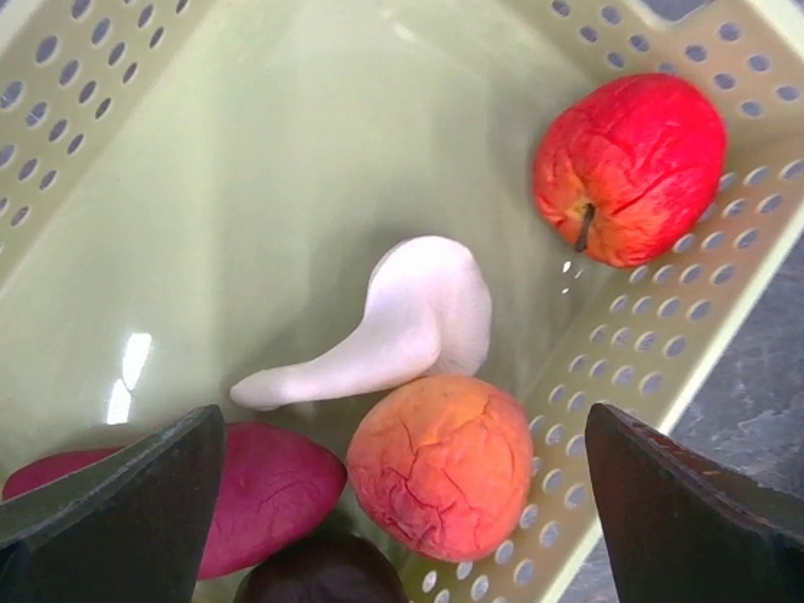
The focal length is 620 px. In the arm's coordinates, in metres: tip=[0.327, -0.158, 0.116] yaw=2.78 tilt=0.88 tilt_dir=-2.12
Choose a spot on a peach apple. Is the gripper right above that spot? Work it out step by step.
Peach apple: pixel (441, 465)
Spot straight below the gripper: (362, 392)
Error right in the image ≈ 0.019 m
Error up in the image ≈ -0.020 m
Image right, in the arm's axes = (cos(yaw), sin(yaw)) = (cos(2.78), sin(2.78)) = (-0.935, 0.354)
Image up, in the arm's axes = (-sin(yaw), cos(yaw)) = (-0.354, -0.935)
Move = error right × image right + error up × image up = 0.019 × (-0.935, 0.354) + (-0.020) × (-0.354, -0.935) = (-0.011, 0.025) m
New position = tip + move = (0.327, -0.158) + (-0.011, 0.025) = (0.316, -0.133) m
Distance to move = √((-0.011)² + 0.025²) = 0.027 m
Lined up (within 0.02 m)? 0.027 ≥ 0.02, so no
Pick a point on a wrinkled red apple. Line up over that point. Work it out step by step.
Wrinkled red apple: pixel (628, 169)
Spot straight below the gripper: (362, 392)
Error right in the image ≈ 0.082 m
Error up in the image ≈ 0.074 m
Image right, in the arm's axes = (cos(yaw), sin(yaw)) = (cos(2.78), sin(2.78)) = (-0.935, 0.354)
Image up, in the arm's axes = (-sin(yaw), cos(yaw)) = (-0.354, -0.935)
Move = error right × image right + error up × image up = 0.082 × (-0.935, 0.354) + 0.074 × (-0.354, -0.935) = (-0.103, -0.040) m
New position = tip + move = (0.327, -0.158) + (-0.103, -0.040) = (0.224, -0.198) m
Distance to move = √((-0.103)² + (-0.040)²) = 0.110 m
Lined up before the move (within 0.02 m)? 0.110 ≥ 0.02, so no
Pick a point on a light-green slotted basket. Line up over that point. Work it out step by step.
Light-green slotted basket: pixel (9, 156)
Spot straight below the gripper: (362, 392)
Error right in the image ≈ -0.103 m
Error up in the image ≈ 0.071 m
Image right, in the arm's axes = (cos(yaw), sin(yaw)) = (cos(2.78), sin(2.78)) = (-0.935, 0.354)
Image up, in the arm's axes = (-sin(yaw), cos(yaw)) = (-0.354, -0.935)
Move = error right × image right + error up × image up = -0.103 × (-0.935, 0.354) + 0.071 × (-0.354, -0.935) = (0.071, -0.103) m
New position = tip + move = (0.327, -0.158) + (0.071, -0.103) = (0.398, -0.261) m
Distance to move = √(0.071² + (-0.103)²) = 0.125 m
Lined up before the move (within 0.02 m)? 0.125 ≥ 0.02, so no
